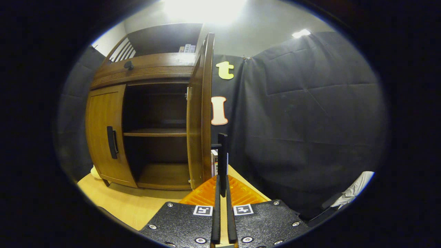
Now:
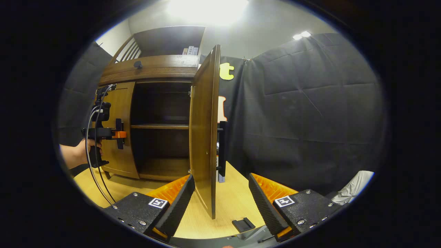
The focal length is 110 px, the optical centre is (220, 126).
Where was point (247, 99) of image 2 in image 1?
[249, 99]
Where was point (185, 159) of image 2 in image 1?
[185, 165]
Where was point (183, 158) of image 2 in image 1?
[183, 165]
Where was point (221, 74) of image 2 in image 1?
[220, 73]
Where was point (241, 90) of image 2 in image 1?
[242, 90]
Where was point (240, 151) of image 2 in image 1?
[242, 154]
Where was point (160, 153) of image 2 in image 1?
[159, 158]
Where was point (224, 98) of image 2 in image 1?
[224, 99]
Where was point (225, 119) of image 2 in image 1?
[226, 120]
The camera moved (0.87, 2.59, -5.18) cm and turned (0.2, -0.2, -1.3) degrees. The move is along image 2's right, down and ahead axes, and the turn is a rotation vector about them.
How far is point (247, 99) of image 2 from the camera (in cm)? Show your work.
Same point in image 1: (249, 99)
Lens distortion: too large to triangulate
Depth ≈ 104.1 cm
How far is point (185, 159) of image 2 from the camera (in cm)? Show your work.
Same point in image 1: (185, 165)
Lens distortion: too large to triangulate
Depth ≈ 75.7 cm
